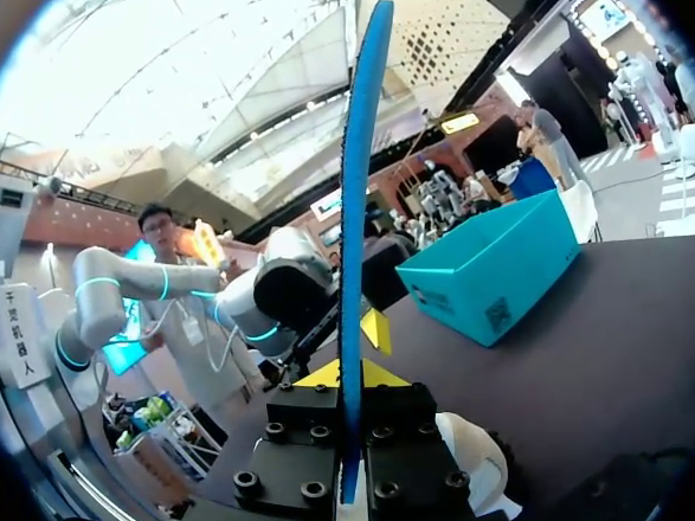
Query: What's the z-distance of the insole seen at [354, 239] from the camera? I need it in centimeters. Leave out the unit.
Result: 7.2
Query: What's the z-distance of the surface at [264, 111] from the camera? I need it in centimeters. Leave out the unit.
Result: 496.0
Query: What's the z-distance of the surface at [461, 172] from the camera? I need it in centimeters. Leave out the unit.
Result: 607.4
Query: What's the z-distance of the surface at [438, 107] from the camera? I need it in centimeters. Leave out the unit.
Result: 577.4
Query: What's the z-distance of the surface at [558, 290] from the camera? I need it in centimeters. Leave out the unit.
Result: 31.2
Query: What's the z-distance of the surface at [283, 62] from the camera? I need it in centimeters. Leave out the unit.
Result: 392.1
